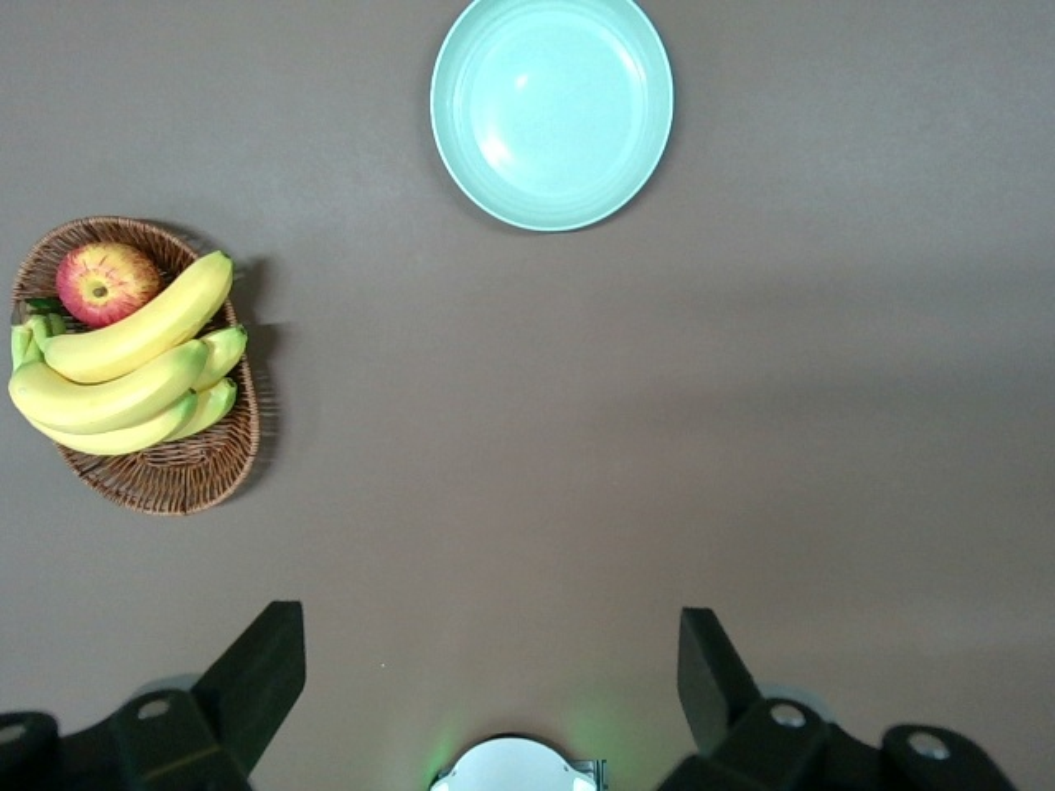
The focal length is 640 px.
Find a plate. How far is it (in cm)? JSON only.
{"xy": [553, 107], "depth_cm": 53.7}
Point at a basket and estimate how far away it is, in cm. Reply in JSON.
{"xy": [167, 478], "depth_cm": 62.1}
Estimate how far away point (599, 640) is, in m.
0.680
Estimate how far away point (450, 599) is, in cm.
67.0
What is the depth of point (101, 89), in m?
0.541
